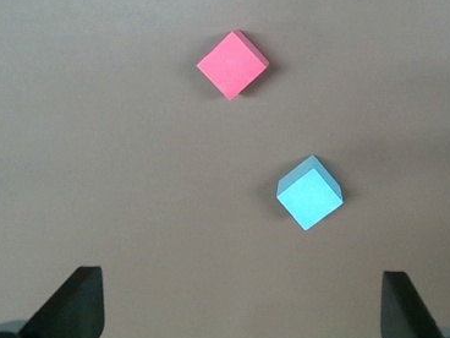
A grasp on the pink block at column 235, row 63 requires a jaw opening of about 6.5cm.
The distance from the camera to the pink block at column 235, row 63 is 56.6cm.
